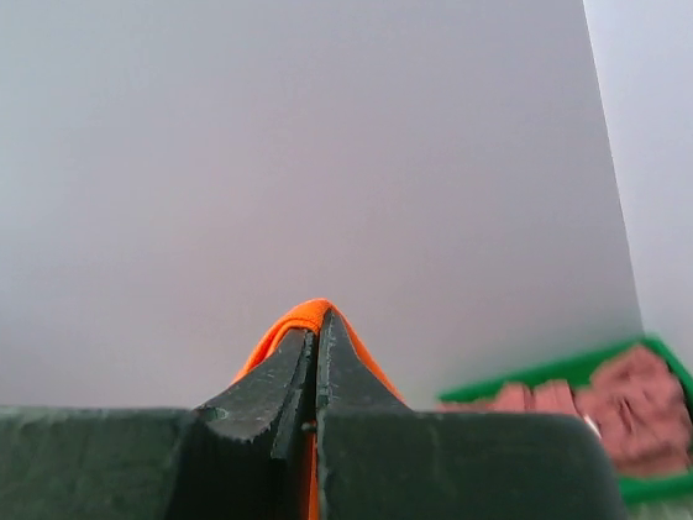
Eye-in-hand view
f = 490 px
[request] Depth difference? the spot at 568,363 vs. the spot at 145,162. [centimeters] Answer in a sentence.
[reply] Depth difference is 11cm.
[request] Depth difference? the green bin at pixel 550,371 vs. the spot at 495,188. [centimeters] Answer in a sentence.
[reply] Depth difference is 11cm.
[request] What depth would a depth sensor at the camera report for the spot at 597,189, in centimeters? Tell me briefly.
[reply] Roughly 70cm.
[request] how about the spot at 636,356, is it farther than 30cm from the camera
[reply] Yep.
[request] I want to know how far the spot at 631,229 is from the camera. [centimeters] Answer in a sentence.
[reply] That's 71cm.
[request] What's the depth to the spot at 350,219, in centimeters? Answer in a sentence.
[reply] It's 74cm away.
